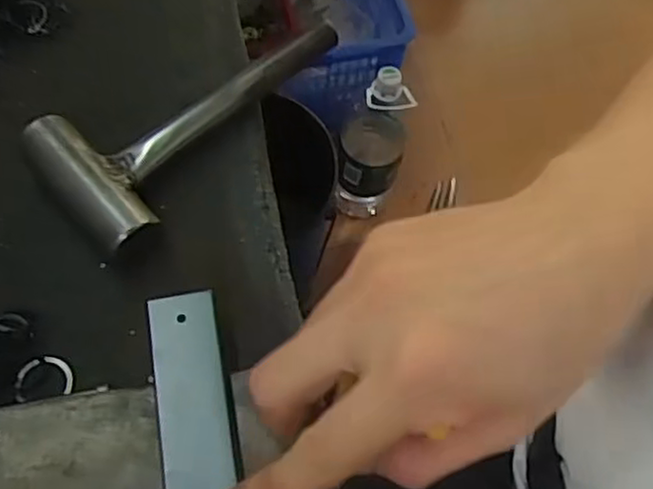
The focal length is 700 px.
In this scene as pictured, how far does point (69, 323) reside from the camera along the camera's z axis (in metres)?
0.33

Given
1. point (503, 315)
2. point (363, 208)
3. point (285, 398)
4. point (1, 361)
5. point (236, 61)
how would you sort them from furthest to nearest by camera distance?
1. point (363, 208)
2. point (236, 61)
3. point (1, 361)
4. point (285, 398)
5. point (503, 315)

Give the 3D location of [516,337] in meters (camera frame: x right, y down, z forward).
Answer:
(0.060, 0.029, 0.220)

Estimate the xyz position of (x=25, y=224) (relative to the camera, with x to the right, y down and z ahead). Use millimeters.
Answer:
(-151, -10, 350)

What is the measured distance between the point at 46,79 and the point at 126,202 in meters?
0.11

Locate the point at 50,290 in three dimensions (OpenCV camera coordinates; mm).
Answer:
(-131, 22, 332)

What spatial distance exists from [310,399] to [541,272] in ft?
0.29

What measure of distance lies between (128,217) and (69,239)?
0.05m

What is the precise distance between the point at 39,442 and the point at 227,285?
105mm

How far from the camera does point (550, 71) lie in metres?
1.33

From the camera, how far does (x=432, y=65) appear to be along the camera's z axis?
1.27 metres

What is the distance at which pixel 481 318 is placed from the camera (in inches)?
8.70

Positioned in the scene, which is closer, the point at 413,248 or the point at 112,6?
the point at 413,248

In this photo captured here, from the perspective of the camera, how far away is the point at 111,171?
0.33m

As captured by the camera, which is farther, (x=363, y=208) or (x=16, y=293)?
(x=363, y=208)

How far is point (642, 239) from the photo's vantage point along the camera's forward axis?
0.24m

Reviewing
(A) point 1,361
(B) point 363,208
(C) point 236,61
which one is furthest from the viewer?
(B) point 363,208

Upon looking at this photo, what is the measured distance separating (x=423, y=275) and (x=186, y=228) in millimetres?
152

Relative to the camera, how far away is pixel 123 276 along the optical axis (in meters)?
0.33

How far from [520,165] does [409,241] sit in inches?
41.64

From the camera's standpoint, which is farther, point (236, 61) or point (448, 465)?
point (236, 61)

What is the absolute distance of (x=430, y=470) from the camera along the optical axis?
9.79 inches

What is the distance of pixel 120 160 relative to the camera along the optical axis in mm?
341
